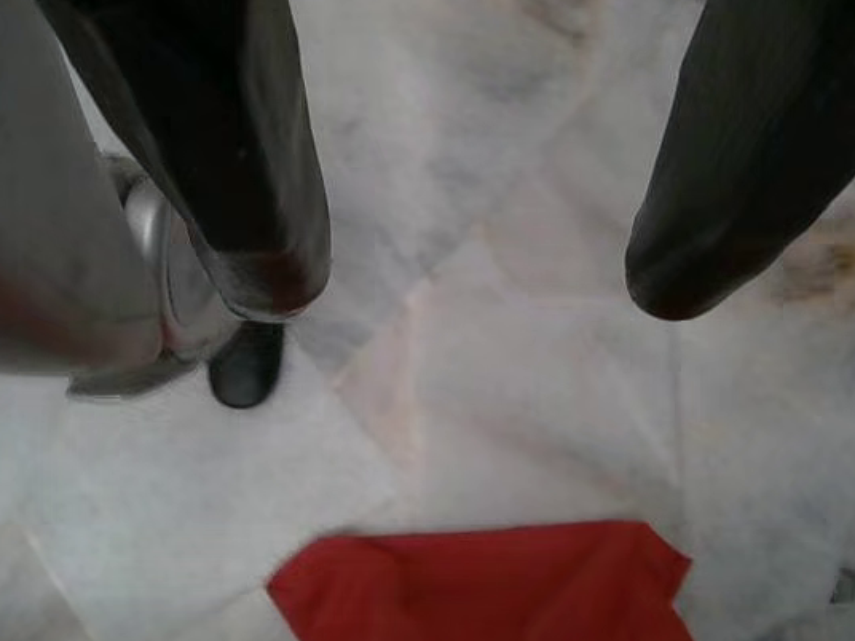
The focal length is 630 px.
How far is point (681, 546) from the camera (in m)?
0.611
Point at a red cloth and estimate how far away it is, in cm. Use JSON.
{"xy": [544, 601], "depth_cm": 50.6}
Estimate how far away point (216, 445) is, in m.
0.591
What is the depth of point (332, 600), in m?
0.513
